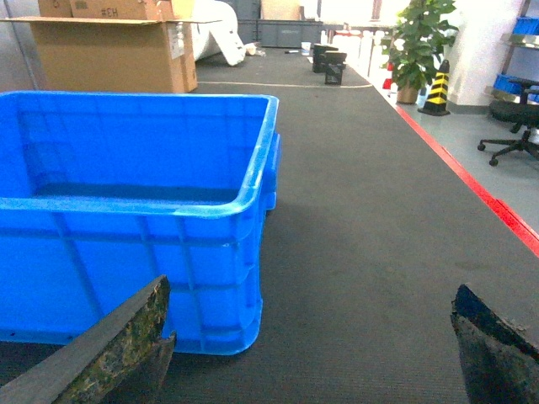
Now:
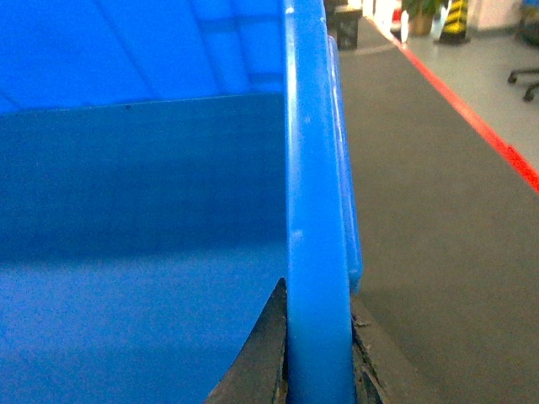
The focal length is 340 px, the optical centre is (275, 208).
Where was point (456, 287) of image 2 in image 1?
[374, 211]
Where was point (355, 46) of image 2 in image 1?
[340, 84]
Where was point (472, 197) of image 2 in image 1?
[402, 171]
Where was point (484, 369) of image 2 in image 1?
[380, 248]
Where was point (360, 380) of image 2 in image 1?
on the gripper
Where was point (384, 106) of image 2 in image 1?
[352, 119]
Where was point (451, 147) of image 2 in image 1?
[397, 145]
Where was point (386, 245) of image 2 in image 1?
[329, 188]
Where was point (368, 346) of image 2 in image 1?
on the gripper
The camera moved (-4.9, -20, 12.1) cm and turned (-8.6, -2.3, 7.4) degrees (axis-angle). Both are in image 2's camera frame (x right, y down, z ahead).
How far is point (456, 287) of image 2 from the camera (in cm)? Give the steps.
In image 1: (374, 211)
Lens distortion: small
With the camera's turn undone = (374, 211) rotated by (8.6, 2.3, -7.4) degrees = (387, 145)
Parallax in y = 145 - 287 = -142 px
Pixels from centre = 145 - 208 = -63 px
Depth = (focal length * move down - pixels from centre * move ahead) / parallax = (340 * (-20) - (-63) * 12.1) / (-142) = (-6800 - (-762.3)) / (-142) = -6037.7 / (-142) = 42.5 cm
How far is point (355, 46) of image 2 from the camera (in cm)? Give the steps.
In image 1: (340, 84)
Lens distortion: small
With the camera's turn undone = (340, 84) rotated by (8.6, 2.3, -7.4) degrees = (338, 12)
Parallax in y = 12 - 46 = -34 px
Pixels from centre = 12 - 208 = -196 px
Depth = (focal length * move down - pixels from centre * move ahead) / parallax = (340 * (-20) - (-196) * 12.1) / (-34) = (-6800 - (-2371.6)) / (-34) = -4428.4 / (-34) = 130.2 cm
